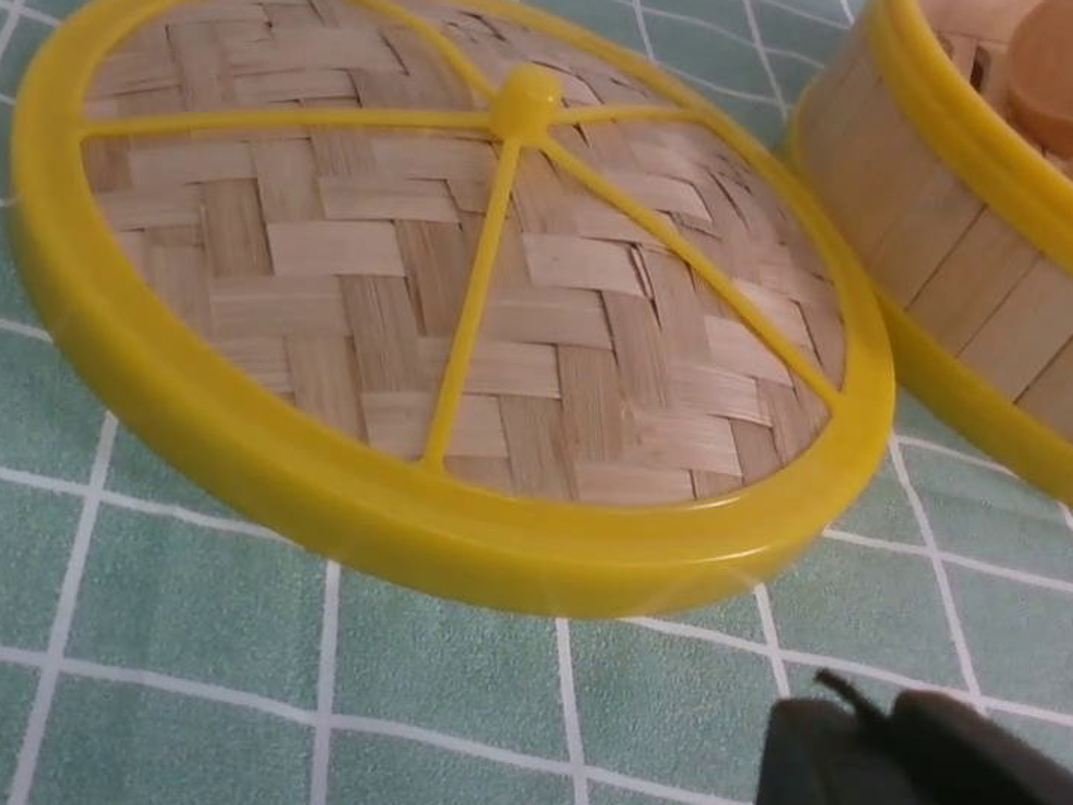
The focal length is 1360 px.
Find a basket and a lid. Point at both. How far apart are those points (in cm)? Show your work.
Basket: pixel (1054, 257), depth ≈ 32.3 cm
Lid: pixel (451, 272), depth ≈ 28.8 cm
Offset in the image plane ≈ 14.6 cm
Depth offset = 32.3 - 28.8 = 3.5 cm
Total distance = √(offset in the image plane² + depth offset²) = √(14.6² + 3.5²) = 15.0 cm
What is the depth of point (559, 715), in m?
0.254
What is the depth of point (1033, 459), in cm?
34.7
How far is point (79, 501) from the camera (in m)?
0.254
